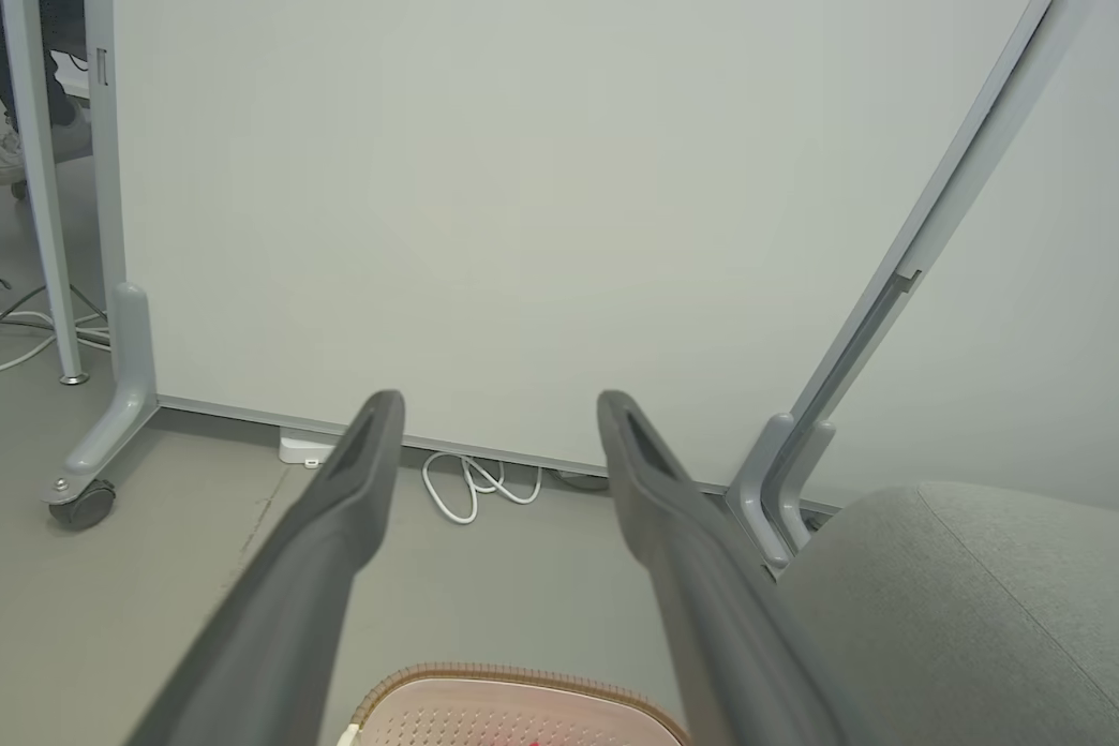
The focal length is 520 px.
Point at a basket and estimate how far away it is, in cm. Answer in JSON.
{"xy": [446, 711], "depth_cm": 44.4}
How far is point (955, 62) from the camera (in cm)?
58.2
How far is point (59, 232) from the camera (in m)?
0.738
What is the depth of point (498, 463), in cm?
91.0
